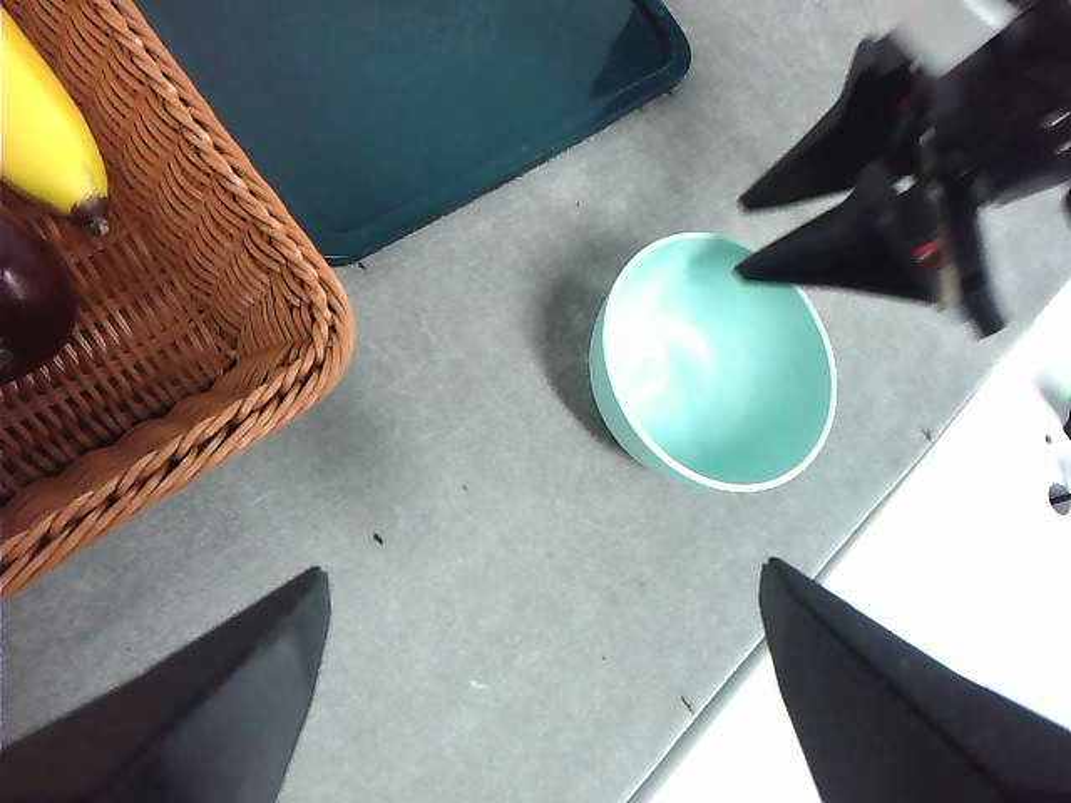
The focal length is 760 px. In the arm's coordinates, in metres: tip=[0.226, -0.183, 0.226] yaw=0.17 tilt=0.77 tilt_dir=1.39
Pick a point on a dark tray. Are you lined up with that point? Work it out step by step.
Dark tray: pixel (417, 102)
Going straight down, the gripper lands at: (390, 645)
Offset right in the picture ~ -0.007 m (as if seen from straight overhead; perspective puts the point's pixel right of the landing spot)
Offset up in the picture ~ 0.251 m
Picture right, in the arm's axes = (cos(yaw), sin(yaw)) = (cos(0.17), sin(0.17)) = (0.986, 0.169)
Picture up, in the arm's axes = (-sin(yaw), cos(yaw)) = (-0.169, 0.986)
Move = offset right * picture right + offset up * picture up = -0.007 * (0.986, 0.169) + 0.251 * (-0.169, 0.986) = (-0.049, 0.246) m
Target = tip + move = (0.226, -0.183) + (-0.049, 0.246) = (0.177, 0.063) m
Length of the move = sqrt((-0.049)**2 + 0.246**2) = 0.251 m
Lined up (within 0.02 m)? 0.251 >= 0.02, so no
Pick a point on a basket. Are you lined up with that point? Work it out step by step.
Basket: pixel (203, 250)
Going straight down, the gripper lands at: (390, 645)
Offset right in the picture ~ -0.085 m
Offset up in the picture ~ 0.139 m
Picture right, in the arm's axes = (cos(yaw), sin(yaw)) = (cos(0.17), sin(0.17)) = (0.986, 0.169)
Picture up, in the arm's axes = (-sin(yaw), cos(yaw)) = (-0.169, 0.986)
Move = offset right * picture right + offset up * picture up = -0.085 * (0.986, 0.169) + 0.139 * (-0.169, 0.986) = (-0.107, 0.123) m
Target = tip + move = (0.226, -0.183) + (-0.107, 0.123) = (0.119, -0.060) m
Length of the move = sqrt((-0.107)**2 + 0.123**2) = 0.163 m
Lined up (within 0.02 m)? 0.163 >= 0.02, so no
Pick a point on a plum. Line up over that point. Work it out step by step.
Plum: pixel (25, 300)
Going straight down, the gripper lands at: (390, 645)
Offset right in the picture ~ -0.128 m
Offset up in the picture ~ 0.099 m
Picture right, in the arm's axes = (cos(yaw), sin(yaw)) = (cos(0.17), sin(0.17)) = (0.986, 0.169)
Picture up, in the arm's axes = (-sin(yaw), cos(yaw)) = (-0.169, 0.986)
Move = offset right * picture right + offset up * picture up = -0.128 * (0.986, 0.169) + 0.099 * (-0.169, 0.986) = (-0.143, 0.076) m
Target = tip + move = (0.226, -0.183) + (-0.143, 0.076) = (0.083, -0.107) m
Length of the move = sqrt((-0.143)**2 + 0.076**2) = 0.162 m
Lined up to begin with (within 0.02 m)? 0.162 >= 0.02, so no
